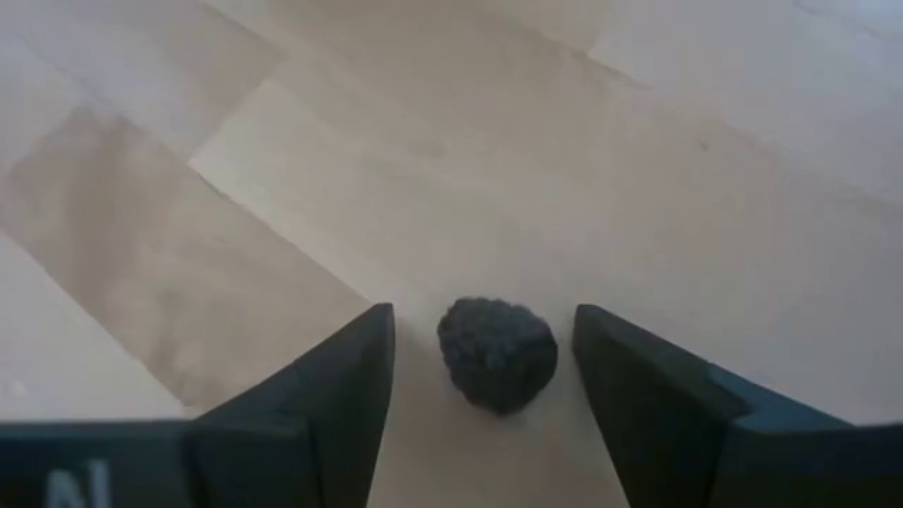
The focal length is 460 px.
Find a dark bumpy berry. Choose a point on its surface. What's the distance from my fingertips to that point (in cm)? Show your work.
Where the fingertips would meet: at (496, 333), depth ≈ 10.9 cm
Dark bumpy berry: at (497, 352), depth ≈ 10.0 cm
Forward = object depth − fingertip depth = 10.0 − 10.9 = -0.9 cm
Right of the fingertips ≈ -0.1 cm
Down from the fingertips ≈ 0.3 cm
Straight-line distance = √(forward² + right² + down²) = √((-0.9)² + (-0.1)² + 0.3²) = 1.0 cm
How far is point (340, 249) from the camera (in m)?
0.12
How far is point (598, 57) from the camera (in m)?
0.13
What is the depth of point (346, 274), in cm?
12.1
